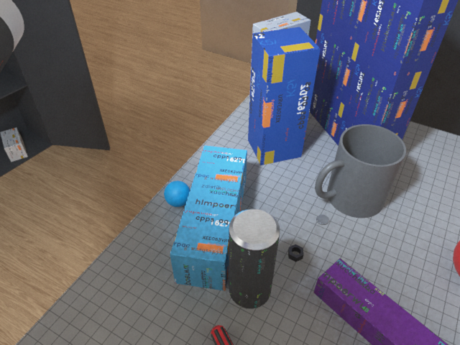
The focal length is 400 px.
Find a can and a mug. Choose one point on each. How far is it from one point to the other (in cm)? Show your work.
Can: pixel (252, 256), depth ≈ 41.0 cm
Mug: pixel (359, 178), depth ≈ 54.4 cm
Difference in the image plane ≈ 17.0 cm
Depth difference = 54.4 - 41.0 = 13.4 cm
Straight-line distance = √(difference in the image plane² + depth difference²) = √(17.0² + 13.4²) = 21.6 cm
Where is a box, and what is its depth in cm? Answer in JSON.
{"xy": [209, 219], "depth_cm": 50.7}
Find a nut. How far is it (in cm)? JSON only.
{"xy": [293, 256], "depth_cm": 53.7}
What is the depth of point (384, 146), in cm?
59.0
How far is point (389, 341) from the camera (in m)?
0.434
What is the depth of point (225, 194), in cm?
53.7
